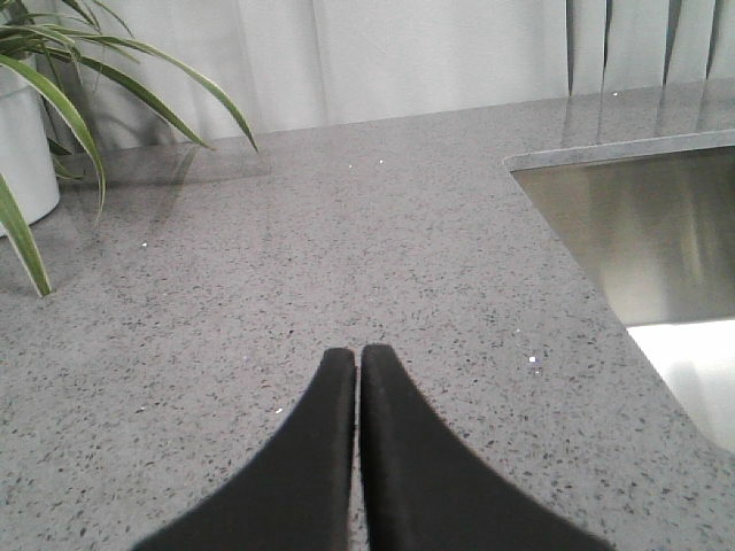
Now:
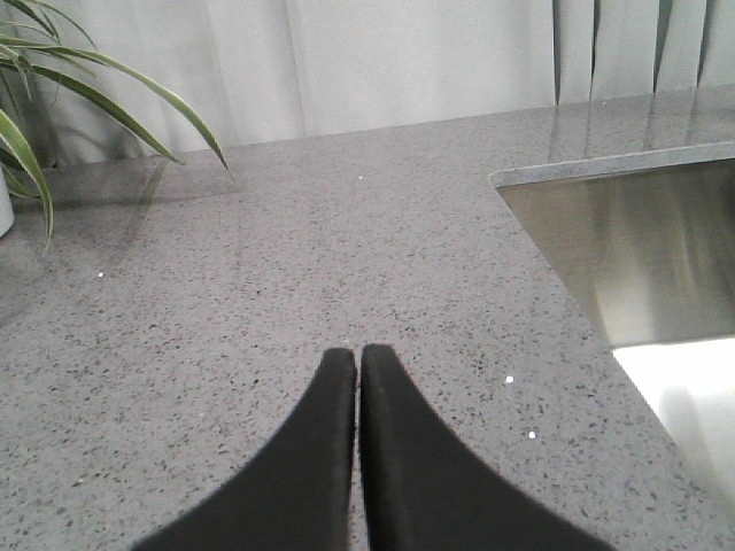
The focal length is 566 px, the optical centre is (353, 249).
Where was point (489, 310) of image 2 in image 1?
[501, 274]
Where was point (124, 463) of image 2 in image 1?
[180, 394]
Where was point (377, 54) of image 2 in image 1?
[397, 46]
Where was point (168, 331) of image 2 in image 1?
[210, 291]
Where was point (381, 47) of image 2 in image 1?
[402, 39]
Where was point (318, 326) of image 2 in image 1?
[345, 288]
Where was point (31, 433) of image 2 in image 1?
[95, 372]
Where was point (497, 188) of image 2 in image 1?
[511, 172]
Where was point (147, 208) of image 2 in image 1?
[182, 188]
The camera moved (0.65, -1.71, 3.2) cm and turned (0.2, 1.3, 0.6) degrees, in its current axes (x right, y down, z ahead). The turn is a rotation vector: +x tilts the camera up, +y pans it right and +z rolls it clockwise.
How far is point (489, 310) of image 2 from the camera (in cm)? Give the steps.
In image 1: (501, 274)
Lens distortion: small
Without the rotation = (501, 274) rotated by (-0.2, -1.3, -0.6) degrees = (488, 274)
Shift in y = 274 - 310 = -36 px
Pixels from centre = 274 - 249 = 25 px
Depth = (focal length × move down - pixels from centre × move ahead) / shift = (566 × (-1.71) - 25 × 3.2) / (-36) = (-967.86 - 80) / (-36) = -1047.86 / (-36) = 29.1 cm
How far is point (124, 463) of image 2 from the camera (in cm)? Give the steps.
In image 1: (180, 394)
Lens distortion: small
Without the rotation = (180, 394) rotated by (-0.2, -1.3, -0.6) degrees = (167, 399)
Shift in y = 399 - 463 = -64 px
Pixels from centre = 399 - 249 = 150 px
Depth = (focal length × move down - pixels from centre × move ahead) / shift = (566 × (-1.71) - 150 × 3.2) / (-64) = (-967.86 - 480) / (-64) = -1447.86 / (-64) = 22.6 cm
